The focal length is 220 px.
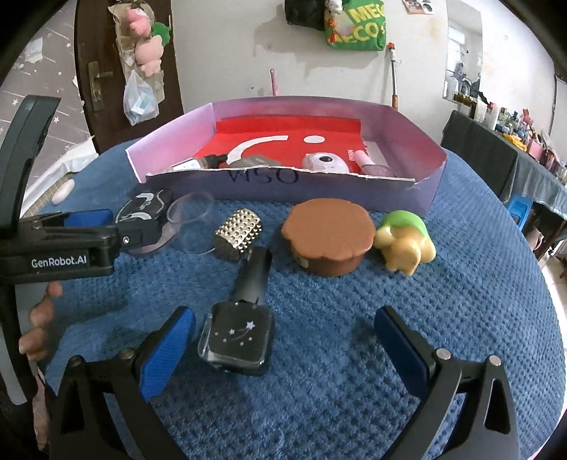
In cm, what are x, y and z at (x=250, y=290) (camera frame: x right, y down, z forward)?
(-1.9, 2.4, 11.7)

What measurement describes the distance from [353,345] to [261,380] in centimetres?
5.3

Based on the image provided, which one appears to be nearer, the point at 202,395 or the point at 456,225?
the point at 202,395

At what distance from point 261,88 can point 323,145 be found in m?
1.165

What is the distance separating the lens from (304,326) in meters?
0.116

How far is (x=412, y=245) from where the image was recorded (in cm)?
11.9

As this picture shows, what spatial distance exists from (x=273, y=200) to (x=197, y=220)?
7.8 centimetres

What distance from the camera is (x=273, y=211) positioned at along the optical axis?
188 millimetres

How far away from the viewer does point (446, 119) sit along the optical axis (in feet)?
3.093

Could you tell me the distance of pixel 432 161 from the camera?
6.14 inches

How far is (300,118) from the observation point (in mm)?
315

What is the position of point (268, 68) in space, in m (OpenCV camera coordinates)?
(-0.094, -1.060, 0.976)

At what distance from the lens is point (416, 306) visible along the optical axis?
118 millimetres

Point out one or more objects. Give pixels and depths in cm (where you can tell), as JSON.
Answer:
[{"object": "clear lid", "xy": [191, 219]}, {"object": "brown round container", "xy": [329, 240], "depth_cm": 13.0}, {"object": "cluttered dark side table", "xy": [514, 149]}, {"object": "gold studded cylinder", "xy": [239, 234], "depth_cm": 14.1}, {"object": "turtle toy", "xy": [404, 240], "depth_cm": 12.3}, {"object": "black nail polish bottle", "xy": [240, 340], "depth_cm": 9.4}]

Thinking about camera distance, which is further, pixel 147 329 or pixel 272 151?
pixel 272 151

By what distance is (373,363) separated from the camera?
9.7 centimetres

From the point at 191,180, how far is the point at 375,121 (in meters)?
0.302

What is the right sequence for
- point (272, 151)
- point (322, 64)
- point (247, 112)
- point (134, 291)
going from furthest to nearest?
1. point (322, 64)
2. point (247, 112)
3. point (272, 151)
4. point (134, 291)
